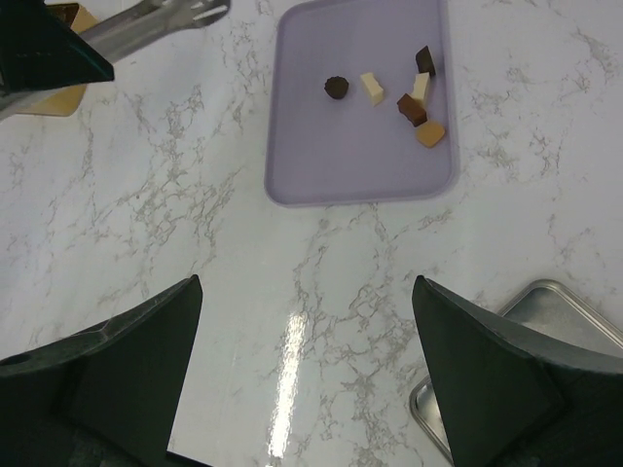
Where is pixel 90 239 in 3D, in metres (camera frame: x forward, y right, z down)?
(0.547, -0.319, 0.008)

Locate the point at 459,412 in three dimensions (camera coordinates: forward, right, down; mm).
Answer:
(103, 41, 48)

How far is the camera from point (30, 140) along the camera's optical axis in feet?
2.134

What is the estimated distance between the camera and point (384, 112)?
0.460 m

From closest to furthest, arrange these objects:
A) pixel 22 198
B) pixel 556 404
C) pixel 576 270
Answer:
1. pixel 556 404
2. pixel 576 270
3. pixel 22 198

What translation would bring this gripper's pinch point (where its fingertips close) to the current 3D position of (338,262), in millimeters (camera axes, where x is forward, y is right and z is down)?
(278, 34, 10)

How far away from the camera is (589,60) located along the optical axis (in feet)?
1.333

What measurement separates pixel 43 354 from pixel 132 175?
533 millimetres

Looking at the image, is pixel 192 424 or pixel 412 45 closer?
pixel 192 424

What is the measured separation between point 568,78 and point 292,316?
399mm

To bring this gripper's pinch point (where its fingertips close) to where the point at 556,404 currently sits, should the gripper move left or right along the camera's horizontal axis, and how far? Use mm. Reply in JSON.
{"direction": "right", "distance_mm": 43}

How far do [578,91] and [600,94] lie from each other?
0.064 ft

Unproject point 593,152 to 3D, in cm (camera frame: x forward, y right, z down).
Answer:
(38.0, 28.6, -8.3)

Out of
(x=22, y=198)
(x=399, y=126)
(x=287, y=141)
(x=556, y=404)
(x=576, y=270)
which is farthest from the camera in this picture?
(x=22, y=198)

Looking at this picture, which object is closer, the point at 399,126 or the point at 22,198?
the point at 399,126

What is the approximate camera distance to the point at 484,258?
1.255 ft

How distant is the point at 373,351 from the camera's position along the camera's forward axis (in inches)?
15.33

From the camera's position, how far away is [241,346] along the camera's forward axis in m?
0.433

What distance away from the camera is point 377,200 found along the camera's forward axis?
1.409 ft

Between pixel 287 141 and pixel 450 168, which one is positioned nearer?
pixel 450 168

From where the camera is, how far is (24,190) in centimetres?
61.9

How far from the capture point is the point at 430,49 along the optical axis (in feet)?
1.526

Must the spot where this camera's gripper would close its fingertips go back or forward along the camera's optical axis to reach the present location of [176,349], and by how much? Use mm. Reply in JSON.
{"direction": "back", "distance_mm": 27}

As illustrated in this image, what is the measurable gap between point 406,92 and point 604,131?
0.208 meters

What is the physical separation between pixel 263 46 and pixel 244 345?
0.418m

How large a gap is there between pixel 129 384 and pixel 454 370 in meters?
0.086

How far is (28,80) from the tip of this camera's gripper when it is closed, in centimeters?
25.3
